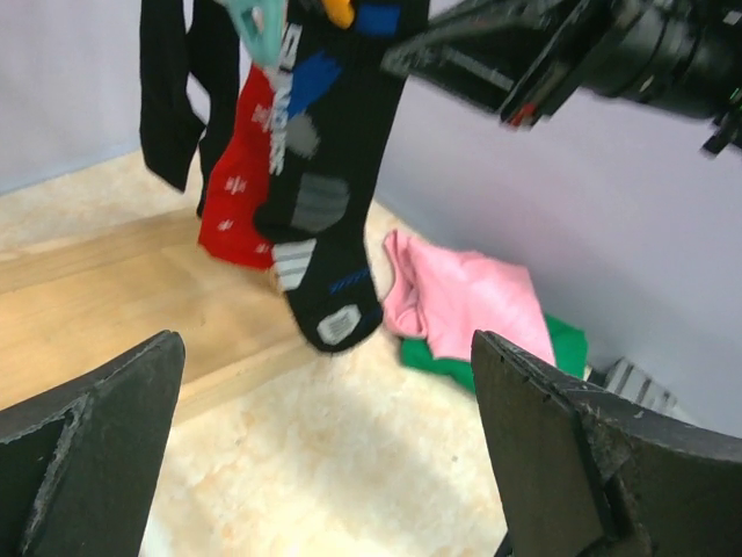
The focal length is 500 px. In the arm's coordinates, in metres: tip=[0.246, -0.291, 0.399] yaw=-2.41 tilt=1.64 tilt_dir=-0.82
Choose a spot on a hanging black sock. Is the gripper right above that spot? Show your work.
Hanging black sock: pixel (337, 174)
Where the gripper would land: below the picture
Gap right in the picture ≈ 0.030 m
Gap up in the picture ≈ 0.207 m
Picture right, in the arm's axes = (cos(yaw), sin(yaw)) = (cos(-2.41), sin(-2.41)) = (-0.744, -0.668)
Picture up, in the arm's axes = (-sin(yaw), cos(yaw)) = (0.668, -0.744)
Move = gap right × picture right + gap up × picture up = 0.030 × (-0.744, -0.668) + 0.207 × (0.668, -0.744) = (0.116, -0.174) m
New position = tip + move = (0.246, -0.291) + (0.116, -0.174) = (0.362, -0.465) m
Distance to move = √(0.116² + (-0.174)²) = 0.209 m
Lined up (within 0.02 m)? 0.209 ≥ 0.02, so no
